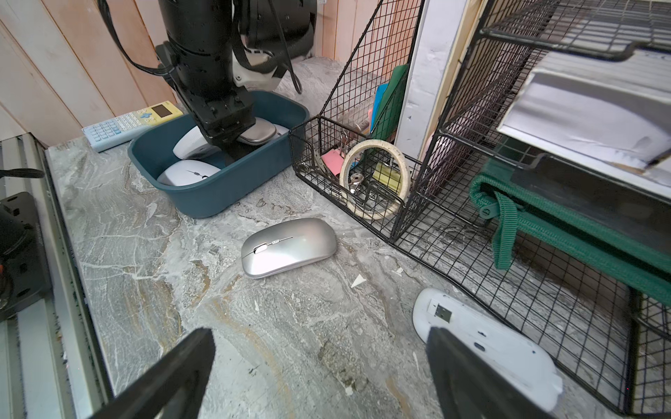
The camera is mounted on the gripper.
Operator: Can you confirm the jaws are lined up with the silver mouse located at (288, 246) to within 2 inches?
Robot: No.
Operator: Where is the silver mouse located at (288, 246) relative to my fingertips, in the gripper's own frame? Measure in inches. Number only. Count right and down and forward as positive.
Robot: -2, 3, 6
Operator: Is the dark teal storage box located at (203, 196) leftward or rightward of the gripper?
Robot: left
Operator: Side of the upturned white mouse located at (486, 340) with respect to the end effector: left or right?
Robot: right
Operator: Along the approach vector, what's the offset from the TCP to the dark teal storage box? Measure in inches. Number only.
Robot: 8
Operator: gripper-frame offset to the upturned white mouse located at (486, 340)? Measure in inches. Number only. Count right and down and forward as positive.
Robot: 5, 4, 3
